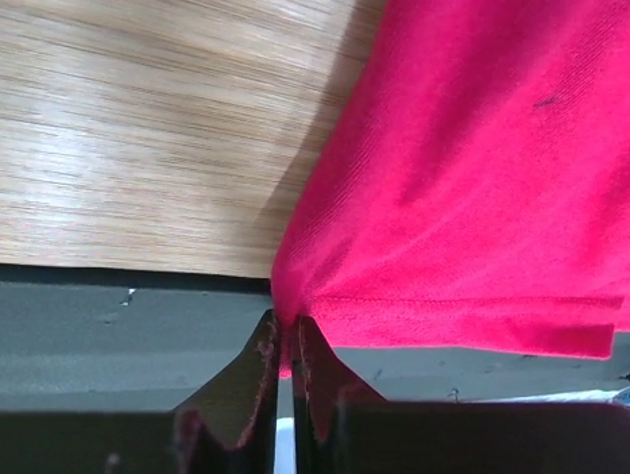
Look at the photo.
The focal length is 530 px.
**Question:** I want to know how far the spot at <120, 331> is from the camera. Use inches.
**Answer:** 5.9 inches

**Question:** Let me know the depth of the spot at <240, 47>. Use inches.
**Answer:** 3.4 inches

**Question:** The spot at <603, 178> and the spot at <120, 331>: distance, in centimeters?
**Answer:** 13.8 centimeters

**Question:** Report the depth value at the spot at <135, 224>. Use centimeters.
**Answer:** 11.7 centimeters

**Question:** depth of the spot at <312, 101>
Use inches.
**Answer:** 4.0 inches

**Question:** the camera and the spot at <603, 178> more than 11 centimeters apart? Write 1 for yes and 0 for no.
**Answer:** 1

